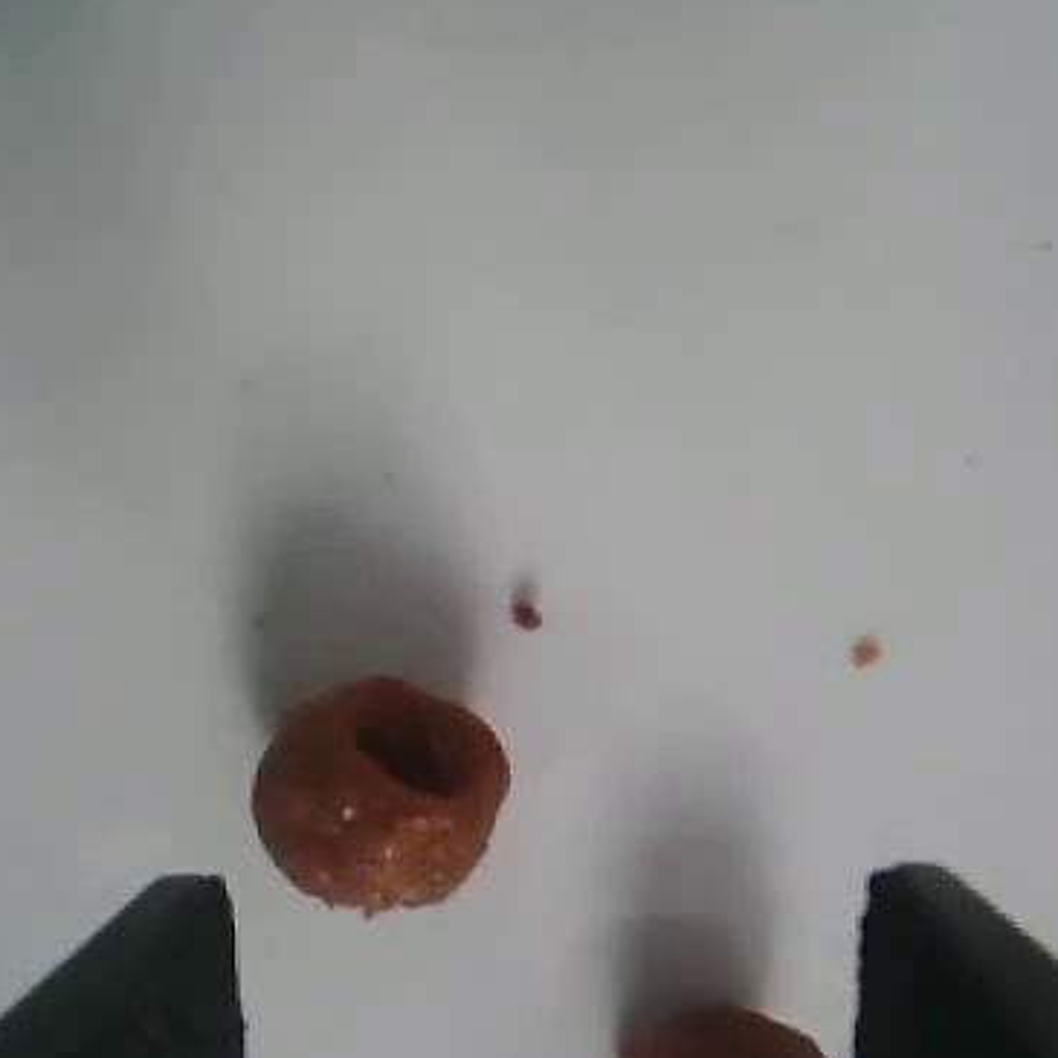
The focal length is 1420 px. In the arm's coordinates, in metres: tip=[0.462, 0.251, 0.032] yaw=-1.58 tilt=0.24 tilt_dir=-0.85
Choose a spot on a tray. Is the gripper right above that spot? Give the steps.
Tray: pixel (131, 331)
Where the gripper would land: (499, 849)
Error right in the picture ≈ -0.036 m
Error up in the picture ≈ 0.051 m
Picture right, in the arm's axes = (cos(yaw), sin(yaw)) = (cos(-1.58), sin(-1.58)) = (-0.009, -1.000)
Picture up, in the arm's axes = (-sin(yaw), cos(yaw)) = (1.000, -0.009)
Move = error right × picture right + error up × picture up = -0.036 × (-0.009, -1.000) + 0.051 × (1.000, -0.009) = (0.051, 0.036) m
Target = tip + move = (0.462, 0.251) + (0.051, 0.036) = (0.513, 0.287) m
Distance to move = √(0.051² + 0.036²) = 0.062 m
Lined up (within 0.02 m)? 0.062 ≥ 0.02, so no
